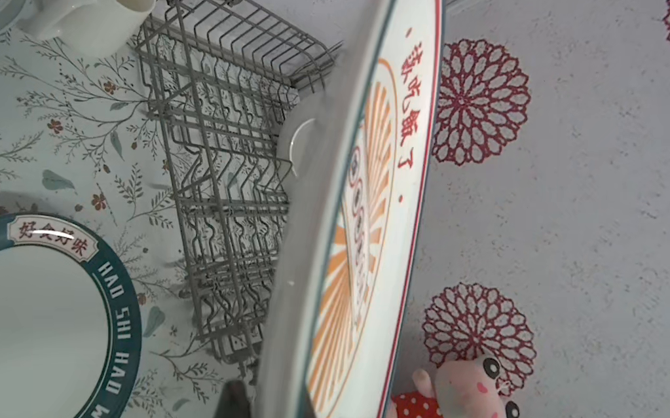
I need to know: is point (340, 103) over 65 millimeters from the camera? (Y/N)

Y

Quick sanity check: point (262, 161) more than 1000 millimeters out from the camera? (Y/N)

N

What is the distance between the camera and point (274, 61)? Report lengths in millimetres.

757

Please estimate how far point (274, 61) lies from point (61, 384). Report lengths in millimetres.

581

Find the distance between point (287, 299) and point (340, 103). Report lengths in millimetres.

35

